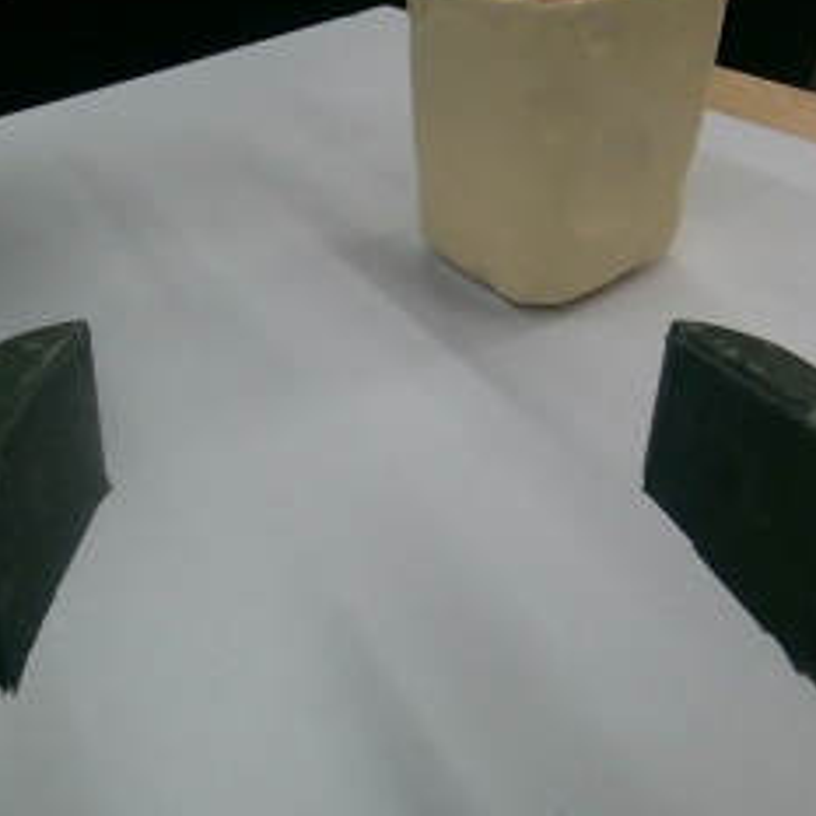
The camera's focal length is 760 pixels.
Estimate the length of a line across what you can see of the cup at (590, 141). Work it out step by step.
True size ≈ 9.7 cm
Opposite edges: (415, 141), (695, 141)
Size in the image = 695 - 415 = 280 px
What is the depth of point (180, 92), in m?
0.51
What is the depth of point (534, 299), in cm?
28.0
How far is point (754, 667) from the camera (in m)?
0.18
